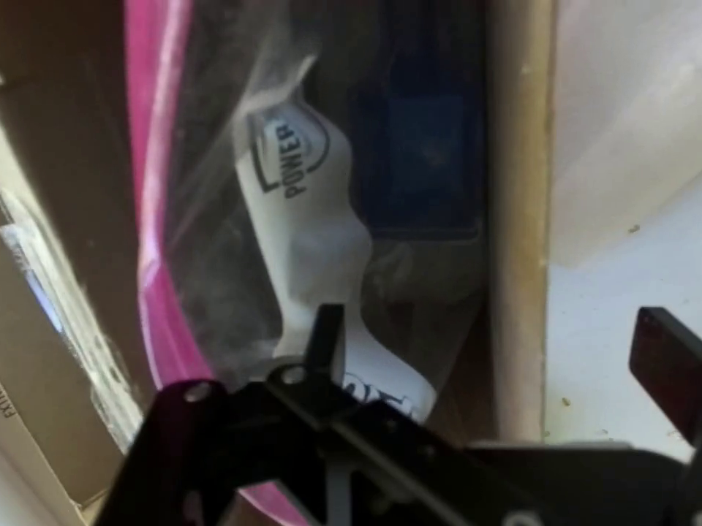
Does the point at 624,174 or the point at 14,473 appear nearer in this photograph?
the point at 14,473

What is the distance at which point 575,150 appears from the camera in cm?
30.0

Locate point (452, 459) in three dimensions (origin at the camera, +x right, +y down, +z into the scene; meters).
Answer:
(0.016, 0.031, 0.082)

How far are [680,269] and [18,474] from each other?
1.244 ft

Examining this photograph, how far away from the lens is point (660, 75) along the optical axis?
0.27 m

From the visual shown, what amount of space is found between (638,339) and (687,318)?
24.4cm

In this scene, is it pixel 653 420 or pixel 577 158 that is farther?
pixel 653 420

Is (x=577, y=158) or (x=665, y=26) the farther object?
(x=577, y=158)

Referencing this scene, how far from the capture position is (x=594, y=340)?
1.210 ft

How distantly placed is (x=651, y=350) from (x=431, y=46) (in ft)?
0.67

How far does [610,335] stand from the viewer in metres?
0.36

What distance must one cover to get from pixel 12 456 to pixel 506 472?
24.7 centimetres

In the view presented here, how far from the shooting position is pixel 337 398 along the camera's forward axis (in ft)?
0.35

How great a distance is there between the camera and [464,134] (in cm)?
30.8

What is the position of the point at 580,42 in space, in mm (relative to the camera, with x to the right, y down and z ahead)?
(119, -115, 272)

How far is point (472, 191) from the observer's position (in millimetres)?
321

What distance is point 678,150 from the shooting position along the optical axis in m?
0.29

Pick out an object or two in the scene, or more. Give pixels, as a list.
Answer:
- pink-edged bag (159,183)
